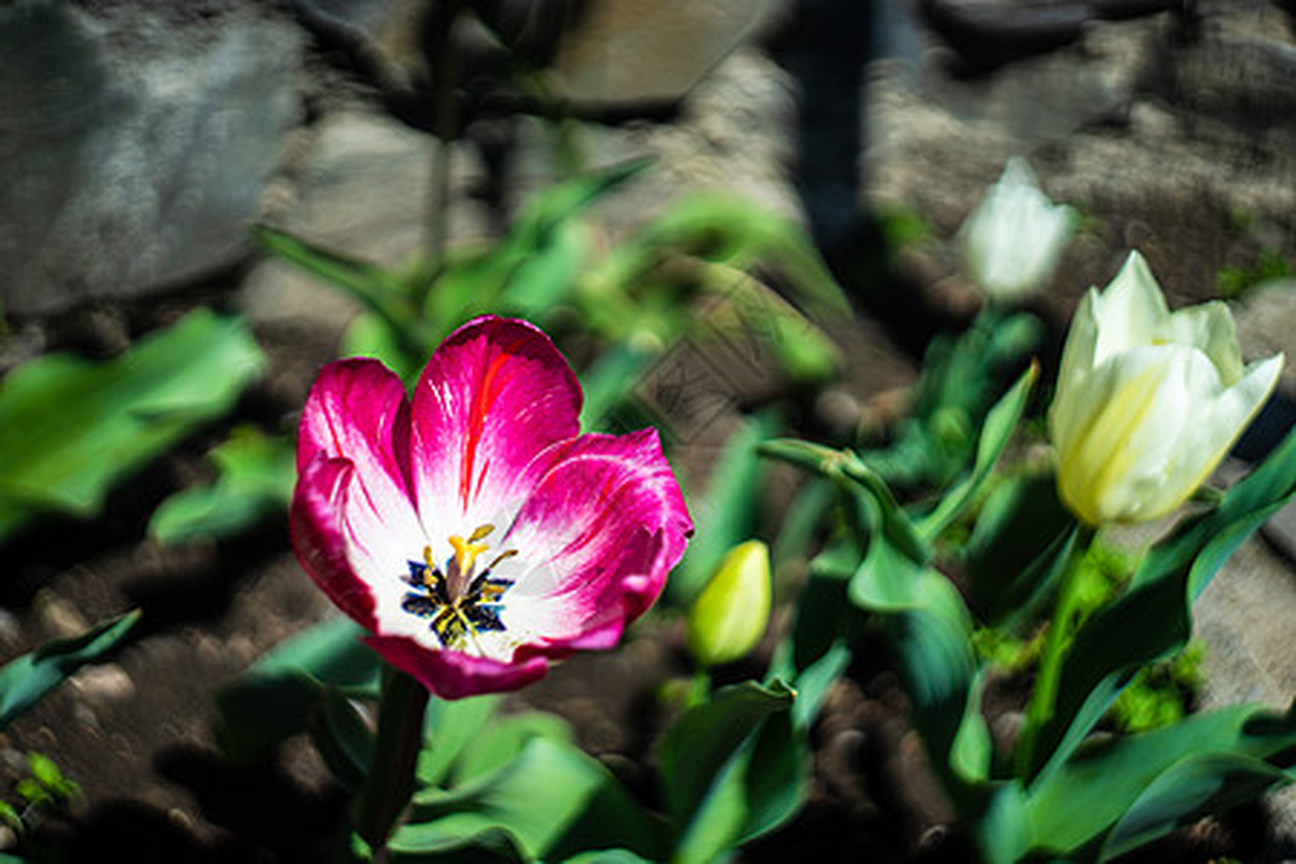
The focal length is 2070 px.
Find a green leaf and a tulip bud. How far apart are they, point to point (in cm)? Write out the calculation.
Green leaf: pixel (925, 643), depth ~ 51.2 cm
Tulip bud: pixel (1147, 398), depth ~ 49.0 cm
Offset across the image ~ 7.8 cm
Depth offset = 51.2 - 49.0 = 2.2 cm
Distance = sqrt(offset across the image**2 + depth offset**2) = sqrt(7.8**2 + 2.2**2) = 8.1 cm
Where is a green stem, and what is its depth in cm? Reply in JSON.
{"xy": [1052, 652], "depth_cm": 53.6}
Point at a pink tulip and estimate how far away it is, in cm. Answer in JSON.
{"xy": [479, 511], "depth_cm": 45.3}
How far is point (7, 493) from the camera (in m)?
0.605
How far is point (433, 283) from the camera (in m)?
0.732
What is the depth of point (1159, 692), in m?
0.668
